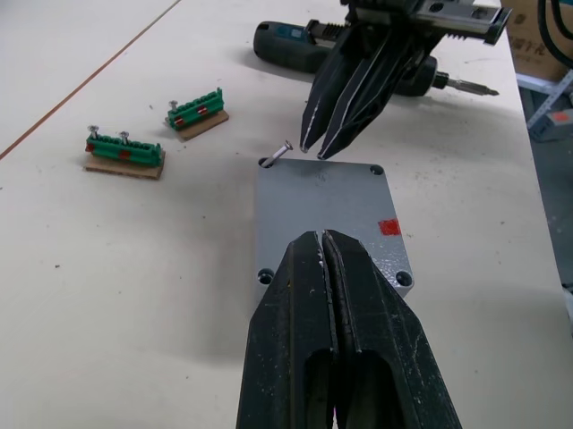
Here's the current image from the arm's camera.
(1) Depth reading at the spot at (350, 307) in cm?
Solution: 6.4 centimetres or so.
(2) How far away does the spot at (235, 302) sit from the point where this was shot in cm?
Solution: Roughly 20.2 centimetres from the viewpoint.
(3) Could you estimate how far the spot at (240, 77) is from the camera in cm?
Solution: Depth: 33.5 centimetres.
